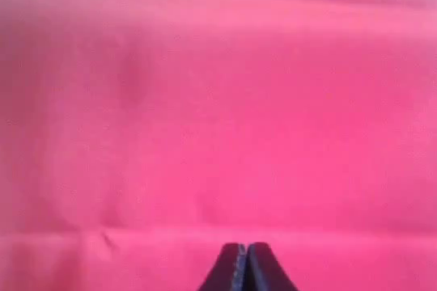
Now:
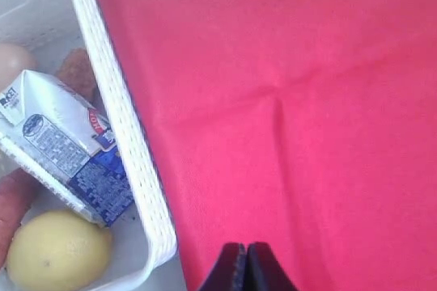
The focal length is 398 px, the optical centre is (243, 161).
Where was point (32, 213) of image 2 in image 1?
out of view
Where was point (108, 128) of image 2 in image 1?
out of view
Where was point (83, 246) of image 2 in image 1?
out of view
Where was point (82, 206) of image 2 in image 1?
out of view
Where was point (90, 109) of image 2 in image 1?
out of view
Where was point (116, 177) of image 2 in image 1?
out of view
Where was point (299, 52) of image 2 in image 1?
out of view
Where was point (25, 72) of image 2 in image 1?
out of view
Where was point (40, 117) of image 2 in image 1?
out of view
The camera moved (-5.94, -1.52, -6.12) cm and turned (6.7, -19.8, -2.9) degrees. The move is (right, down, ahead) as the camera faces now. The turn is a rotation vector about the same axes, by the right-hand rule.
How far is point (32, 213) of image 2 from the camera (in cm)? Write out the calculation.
In image 1: out of view, so can't triangulate
Estimated depth ≈ 30.2 cm
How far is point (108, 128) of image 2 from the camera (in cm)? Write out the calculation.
In image 1: out of view, so can't triangulate
Estimated depth ≈ 26.2 cm
